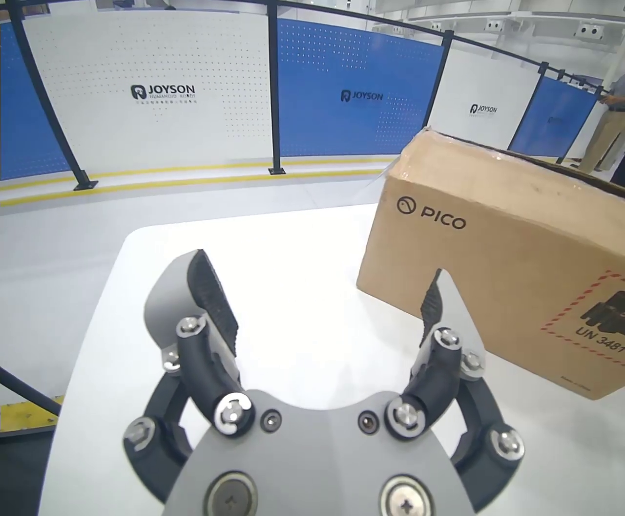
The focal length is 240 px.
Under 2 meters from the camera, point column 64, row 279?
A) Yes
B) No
A
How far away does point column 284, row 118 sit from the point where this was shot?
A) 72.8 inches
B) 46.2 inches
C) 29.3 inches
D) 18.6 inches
A
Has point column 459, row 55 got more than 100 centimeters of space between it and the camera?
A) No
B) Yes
B
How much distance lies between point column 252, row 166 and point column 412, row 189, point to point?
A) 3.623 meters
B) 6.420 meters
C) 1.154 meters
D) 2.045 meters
D
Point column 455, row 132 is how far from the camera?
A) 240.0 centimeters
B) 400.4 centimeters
A
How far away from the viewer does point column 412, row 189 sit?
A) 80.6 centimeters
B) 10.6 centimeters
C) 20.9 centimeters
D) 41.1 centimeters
C
